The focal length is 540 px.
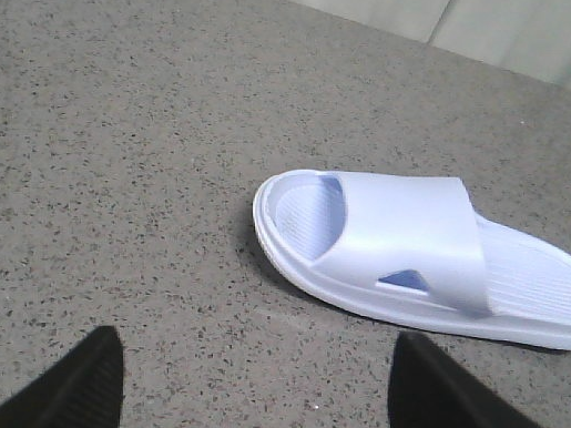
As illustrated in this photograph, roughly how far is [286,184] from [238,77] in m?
0.151

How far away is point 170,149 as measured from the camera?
35.7 cm

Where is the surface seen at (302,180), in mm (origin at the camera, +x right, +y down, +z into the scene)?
(10, -21, 339)

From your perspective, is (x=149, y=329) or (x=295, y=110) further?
(x=295, y=110)

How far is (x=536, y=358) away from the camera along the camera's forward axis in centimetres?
34.8

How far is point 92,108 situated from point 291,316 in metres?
0.189

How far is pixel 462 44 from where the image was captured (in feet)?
2.038

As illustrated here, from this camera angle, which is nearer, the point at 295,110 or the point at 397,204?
the point at 397,204

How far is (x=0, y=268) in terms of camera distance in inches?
10.20

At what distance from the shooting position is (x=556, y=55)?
2.137 ft

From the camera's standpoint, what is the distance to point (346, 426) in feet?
0.890

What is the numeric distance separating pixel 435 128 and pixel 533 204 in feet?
0.343

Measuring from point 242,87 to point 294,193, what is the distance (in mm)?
143

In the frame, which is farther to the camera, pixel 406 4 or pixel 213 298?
pixel 406 4

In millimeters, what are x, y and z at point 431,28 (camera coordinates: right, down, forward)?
(159, -202, 605)

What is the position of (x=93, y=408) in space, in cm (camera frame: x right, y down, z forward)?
(-3.3, 3.3, 9.2)

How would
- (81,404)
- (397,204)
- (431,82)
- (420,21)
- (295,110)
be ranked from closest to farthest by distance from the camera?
(81,404) < (397,204) < (295,110) < (431,82) < (420,21)

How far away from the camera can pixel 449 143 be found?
19.24 inches

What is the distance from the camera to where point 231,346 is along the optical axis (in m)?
0.277

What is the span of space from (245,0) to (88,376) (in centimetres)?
50.3

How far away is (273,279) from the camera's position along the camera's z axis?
31.4 centimetres

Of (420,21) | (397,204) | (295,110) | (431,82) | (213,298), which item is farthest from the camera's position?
(420,21)

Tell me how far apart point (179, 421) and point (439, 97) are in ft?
1.356
